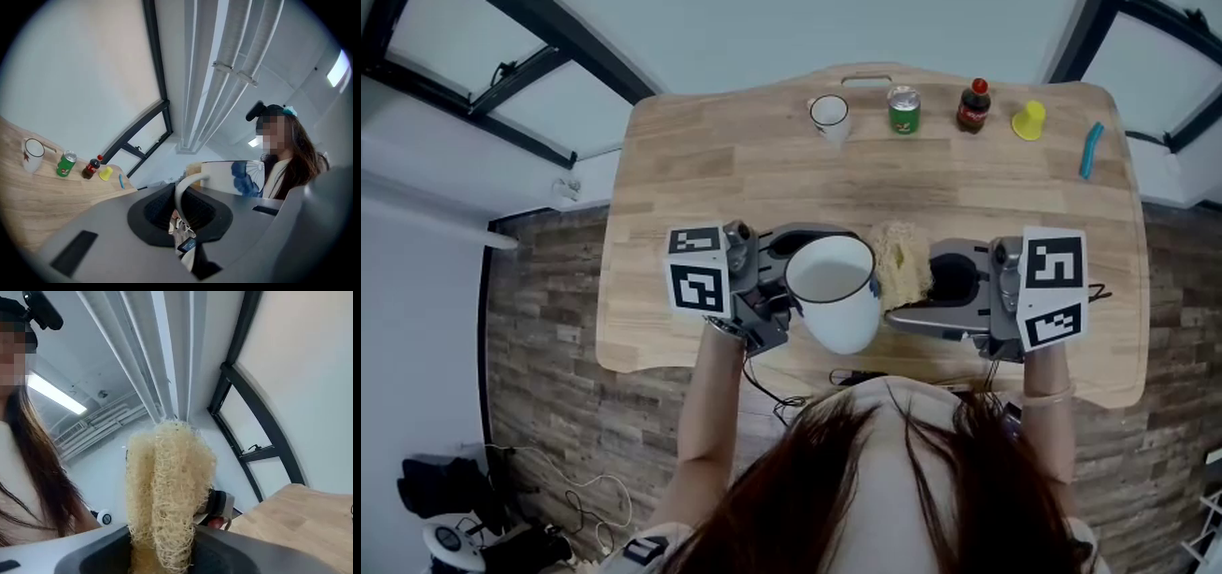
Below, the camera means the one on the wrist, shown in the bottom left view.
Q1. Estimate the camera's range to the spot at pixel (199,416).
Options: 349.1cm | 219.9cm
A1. 219.9cm

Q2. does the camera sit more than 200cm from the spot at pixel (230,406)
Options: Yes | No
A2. No

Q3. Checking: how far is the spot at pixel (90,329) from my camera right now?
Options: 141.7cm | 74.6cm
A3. 141.7cm

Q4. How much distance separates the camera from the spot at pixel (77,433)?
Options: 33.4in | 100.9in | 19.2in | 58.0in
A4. 100.9in

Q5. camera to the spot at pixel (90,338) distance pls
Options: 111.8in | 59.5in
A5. 59.5in

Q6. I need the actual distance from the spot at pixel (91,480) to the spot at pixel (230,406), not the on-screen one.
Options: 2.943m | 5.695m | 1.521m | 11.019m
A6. 2.943m

